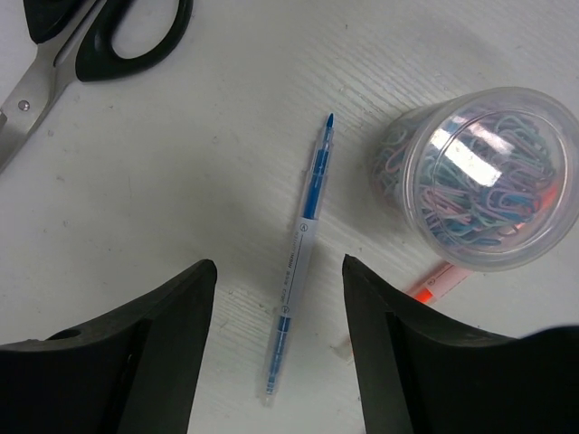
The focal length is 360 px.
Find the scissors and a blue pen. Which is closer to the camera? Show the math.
Scissors: at (71, 31), depth ≈ 14.2 cm
Blue pen: at (306, 225), depth ≈ 16.5 cm
Compare the depths: 14.2 < 16.5
Closer to the camera: scissors
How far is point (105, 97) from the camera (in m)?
0.15
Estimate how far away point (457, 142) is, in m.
0.12
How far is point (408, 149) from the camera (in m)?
0.12
